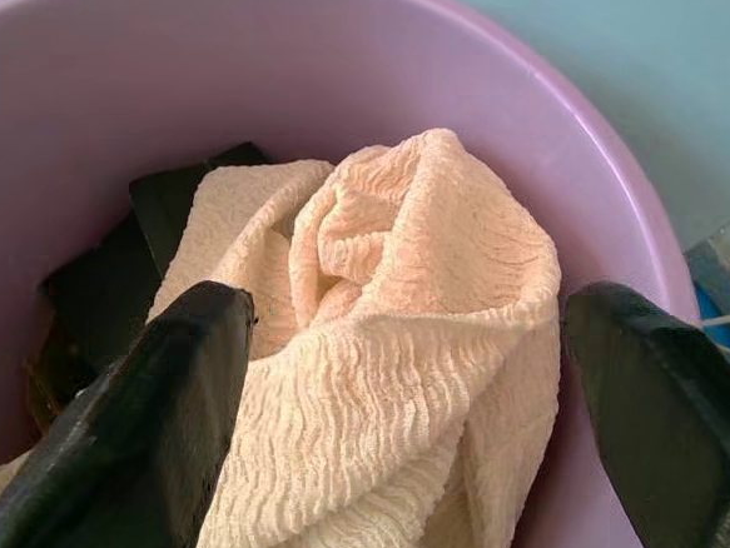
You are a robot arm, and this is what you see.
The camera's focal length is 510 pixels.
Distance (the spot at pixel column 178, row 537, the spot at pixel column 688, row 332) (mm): 77
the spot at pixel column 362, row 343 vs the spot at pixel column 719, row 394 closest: spot at pixel column 719, row 394
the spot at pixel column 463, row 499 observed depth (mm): 161
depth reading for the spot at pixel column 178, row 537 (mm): 68
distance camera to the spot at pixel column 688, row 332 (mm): 73
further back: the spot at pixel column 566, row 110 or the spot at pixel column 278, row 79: spot at pixel column 278, row 79
